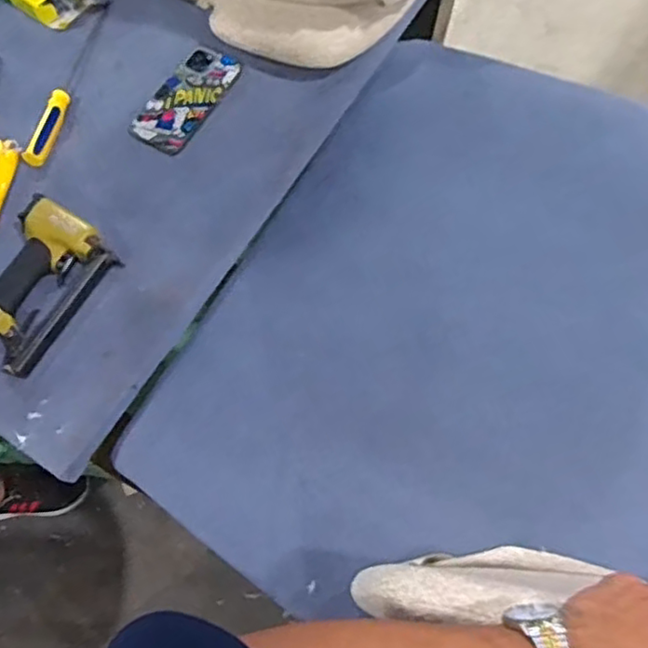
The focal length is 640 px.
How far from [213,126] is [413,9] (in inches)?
12.23

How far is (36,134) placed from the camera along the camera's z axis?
2.636ft

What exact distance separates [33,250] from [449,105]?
58.0cm

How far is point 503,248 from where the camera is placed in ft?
2.787

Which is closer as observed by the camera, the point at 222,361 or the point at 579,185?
the point at 222,361

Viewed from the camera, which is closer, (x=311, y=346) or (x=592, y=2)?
(x=311, y=346)

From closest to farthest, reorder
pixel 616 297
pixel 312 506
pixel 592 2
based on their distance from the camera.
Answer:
pixel 312 506, pixel 616 297, pixel 592 2

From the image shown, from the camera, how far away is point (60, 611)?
4.584 ft

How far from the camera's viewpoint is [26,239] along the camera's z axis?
739 millimetres

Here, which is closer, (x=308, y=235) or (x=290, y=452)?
(x=290, y=452)

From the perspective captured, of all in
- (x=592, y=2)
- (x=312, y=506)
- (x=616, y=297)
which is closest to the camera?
(x=312, y=506)

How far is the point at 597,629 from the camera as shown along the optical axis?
429 mm

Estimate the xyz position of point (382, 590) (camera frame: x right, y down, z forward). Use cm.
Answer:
(4.2, 21.2, 50.9)

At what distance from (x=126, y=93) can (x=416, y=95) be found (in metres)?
0.394

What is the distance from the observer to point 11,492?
1.372 meters

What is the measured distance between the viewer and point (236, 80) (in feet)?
2.828

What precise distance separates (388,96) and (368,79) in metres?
0.036

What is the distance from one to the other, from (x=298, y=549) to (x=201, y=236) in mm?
394

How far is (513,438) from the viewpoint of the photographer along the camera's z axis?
29.61 inches

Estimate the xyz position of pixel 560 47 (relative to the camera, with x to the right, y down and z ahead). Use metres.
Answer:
(0.664, -0.807, 2.074)

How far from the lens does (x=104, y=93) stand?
85.3 cm

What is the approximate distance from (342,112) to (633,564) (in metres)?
0.632

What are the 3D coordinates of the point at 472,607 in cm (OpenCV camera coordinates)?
(10.3, 20.7, 47.8)
